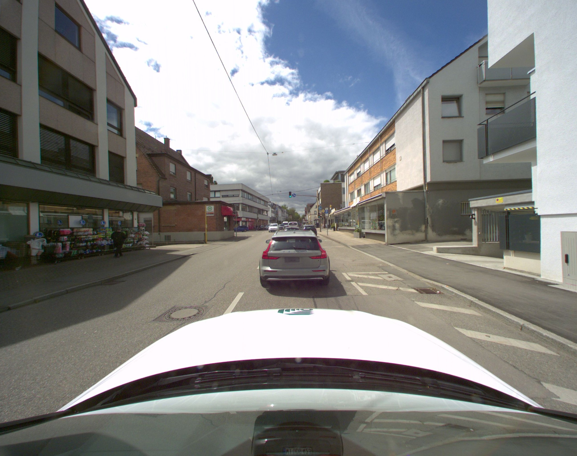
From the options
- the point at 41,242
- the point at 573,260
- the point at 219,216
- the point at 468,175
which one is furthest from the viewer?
the point at 219,216

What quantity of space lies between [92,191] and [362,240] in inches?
667

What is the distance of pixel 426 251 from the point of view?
1049cm

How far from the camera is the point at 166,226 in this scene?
77.6 ft

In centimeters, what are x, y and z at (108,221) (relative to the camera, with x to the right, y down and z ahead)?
(-1062, -29, 1245)

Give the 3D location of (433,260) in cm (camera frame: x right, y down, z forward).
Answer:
(551, 130, 842)

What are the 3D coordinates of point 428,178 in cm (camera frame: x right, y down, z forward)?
(863, -302, 1372)

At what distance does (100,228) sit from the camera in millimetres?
11621

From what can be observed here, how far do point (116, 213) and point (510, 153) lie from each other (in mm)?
18577

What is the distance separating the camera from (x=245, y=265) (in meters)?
8.77

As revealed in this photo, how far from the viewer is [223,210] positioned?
2410 cm

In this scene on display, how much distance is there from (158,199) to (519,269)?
18.7 metres

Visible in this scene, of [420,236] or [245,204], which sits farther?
[245,204]

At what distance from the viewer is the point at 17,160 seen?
7.81 metres

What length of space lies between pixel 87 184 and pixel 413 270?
1444 cm

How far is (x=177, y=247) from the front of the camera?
16915 mm

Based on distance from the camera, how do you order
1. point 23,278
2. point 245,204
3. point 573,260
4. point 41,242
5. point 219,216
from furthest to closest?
point 245,204
point 219,216
point 41,242
point 23,278
point 573,260

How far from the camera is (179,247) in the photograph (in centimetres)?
1699

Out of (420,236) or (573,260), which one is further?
(420,236)

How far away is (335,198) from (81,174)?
151 ft

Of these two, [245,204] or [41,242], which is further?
[245,204]

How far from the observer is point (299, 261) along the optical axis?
513cm

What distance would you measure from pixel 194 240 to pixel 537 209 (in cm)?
2105
